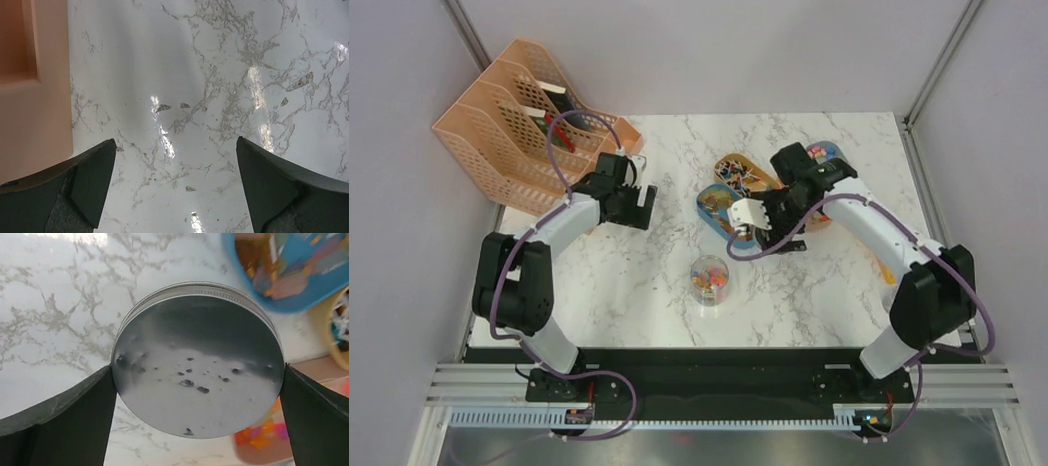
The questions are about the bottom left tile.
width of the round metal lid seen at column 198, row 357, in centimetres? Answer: 8.0cm
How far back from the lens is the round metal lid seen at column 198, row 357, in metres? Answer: 0.131m
